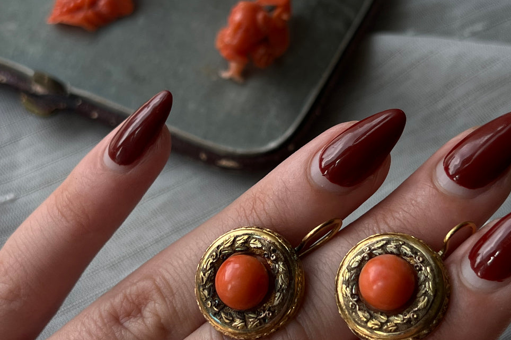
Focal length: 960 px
Q1. Okay, point (362,83) versus the gold earring at pixel (254,278): which one's closer to the camera?
A1. The gold earring at pixel (254,278).

Q2. delta depth point (166,199) vs point (150,289)?
A2. Roughly 2.2 inches.

Q3. Taking depth into account, what's the distance between the orange coral stone at pixel (387,282) and the gold earring at pixel (254,278)?
A3. Roughly 1.0 inches.

